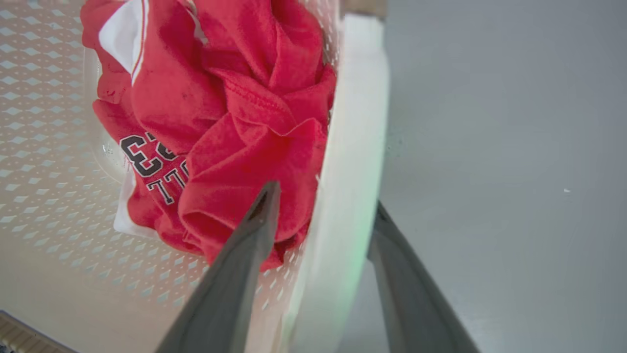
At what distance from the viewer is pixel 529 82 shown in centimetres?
17.5

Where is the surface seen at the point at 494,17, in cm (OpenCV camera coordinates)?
(13.2, -11.3, 16.8)

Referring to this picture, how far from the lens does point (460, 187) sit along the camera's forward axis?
0.670ft

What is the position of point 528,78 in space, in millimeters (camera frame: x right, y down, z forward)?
(162, -72, 174)

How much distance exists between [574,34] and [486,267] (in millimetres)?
196

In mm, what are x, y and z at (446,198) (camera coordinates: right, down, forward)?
(117, 21, 208)

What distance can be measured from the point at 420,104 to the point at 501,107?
2.40 inches

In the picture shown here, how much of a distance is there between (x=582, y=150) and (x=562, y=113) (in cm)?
3.5

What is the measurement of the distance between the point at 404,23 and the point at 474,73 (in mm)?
65

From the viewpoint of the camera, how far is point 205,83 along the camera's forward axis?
6.26 inches

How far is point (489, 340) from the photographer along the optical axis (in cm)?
23.4

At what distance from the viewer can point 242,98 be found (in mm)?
151

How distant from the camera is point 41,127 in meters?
0.22

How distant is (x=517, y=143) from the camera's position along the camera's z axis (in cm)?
18.7

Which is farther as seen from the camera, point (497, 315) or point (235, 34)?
point (497, 315)

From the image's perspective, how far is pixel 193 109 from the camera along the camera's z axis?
0.16 m

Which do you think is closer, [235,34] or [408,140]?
[235,34]

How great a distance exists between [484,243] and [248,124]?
0.22 m

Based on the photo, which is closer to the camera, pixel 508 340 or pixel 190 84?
pixel 190 84

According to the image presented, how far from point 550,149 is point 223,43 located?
0.840 ft

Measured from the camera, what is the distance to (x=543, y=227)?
0.651 ft
